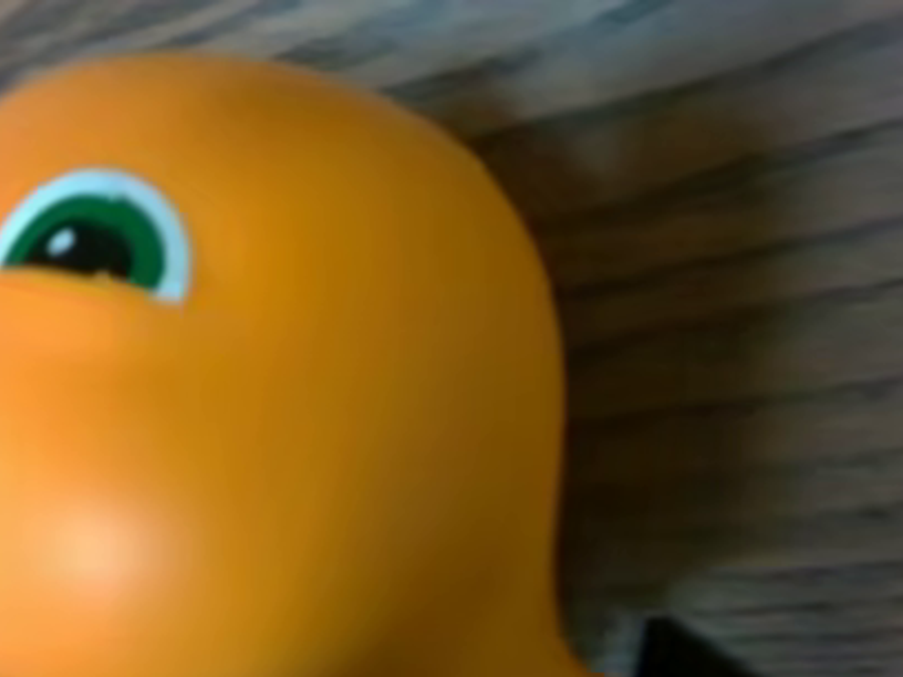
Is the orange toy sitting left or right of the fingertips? Should be left.
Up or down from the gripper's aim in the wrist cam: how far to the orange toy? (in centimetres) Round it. I'd say 5 centimetres up.
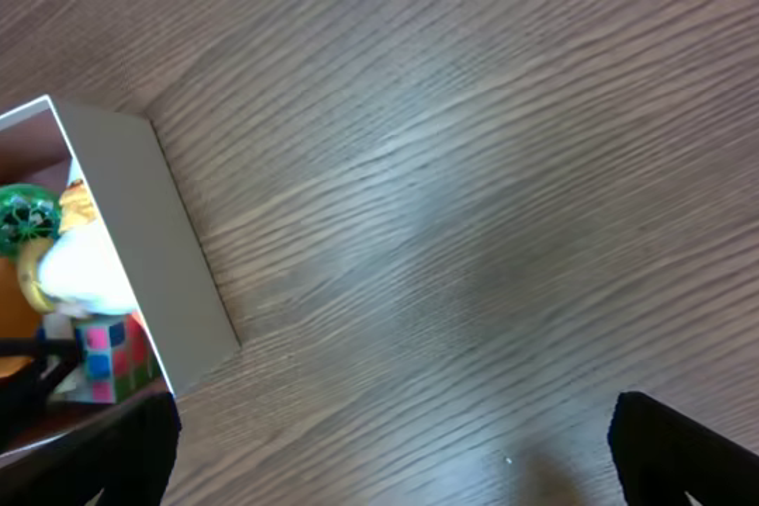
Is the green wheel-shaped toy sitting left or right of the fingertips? Should be left.
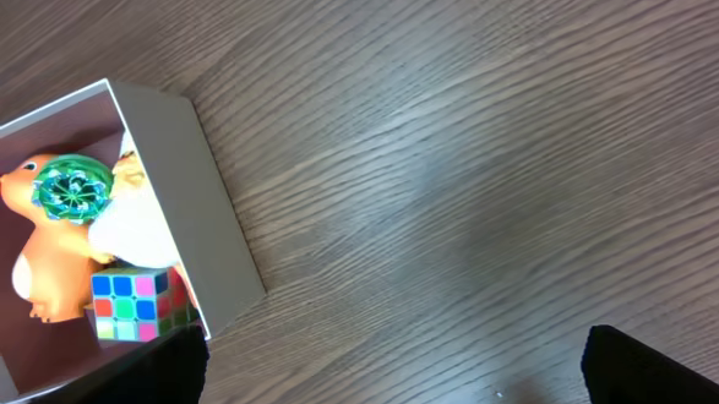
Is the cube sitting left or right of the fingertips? Should be left.
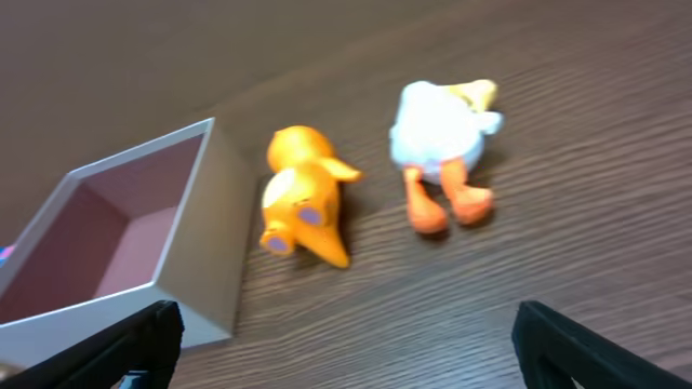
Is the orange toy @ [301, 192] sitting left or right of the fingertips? Should be left.
